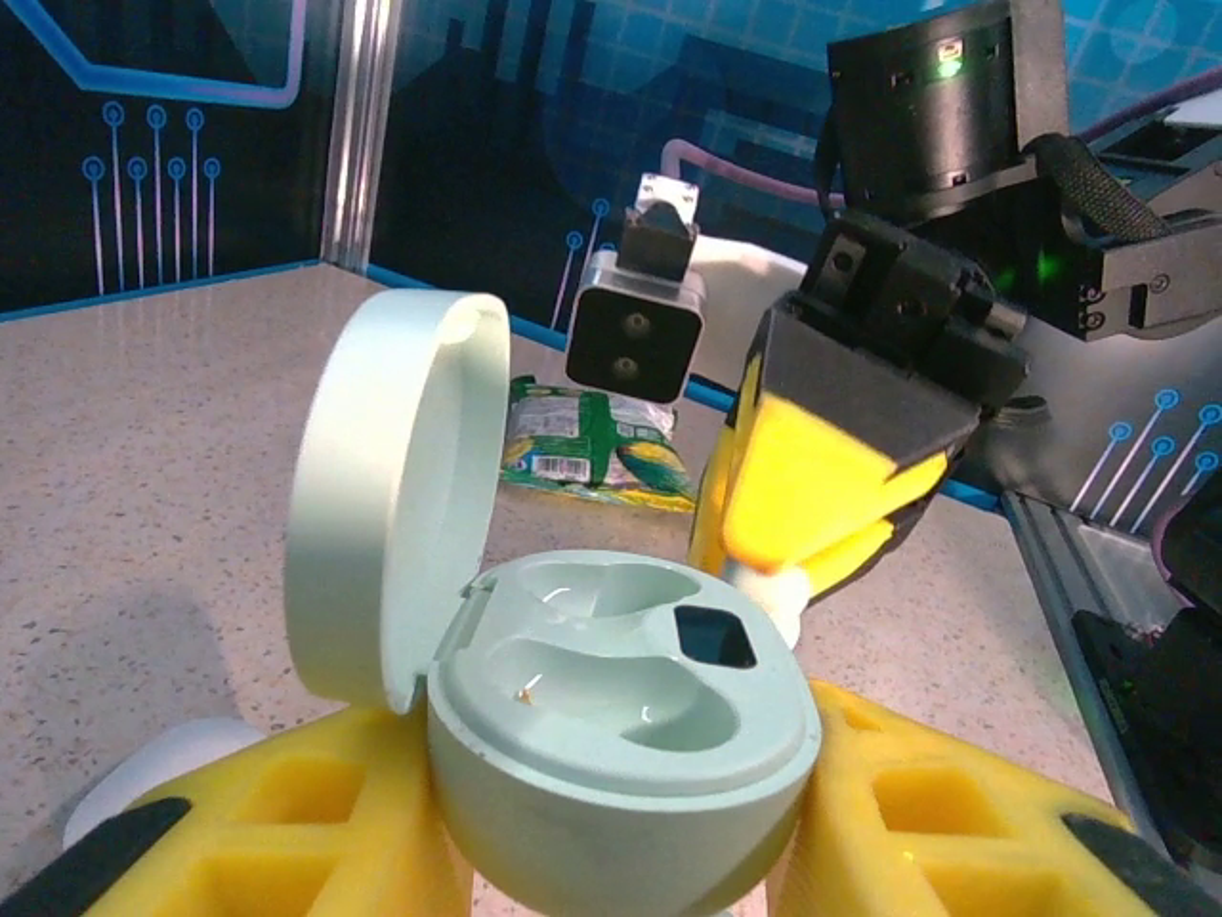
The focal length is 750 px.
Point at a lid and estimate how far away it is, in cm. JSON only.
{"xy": [405, 428], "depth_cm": 5.4}
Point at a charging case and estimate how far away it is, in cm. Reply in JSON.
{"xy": [638, 711], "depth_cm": 7.0}
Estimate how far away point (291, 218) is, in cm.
75.5
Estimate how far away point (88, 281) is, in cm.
57.0
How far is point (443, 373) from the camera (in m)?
0.087
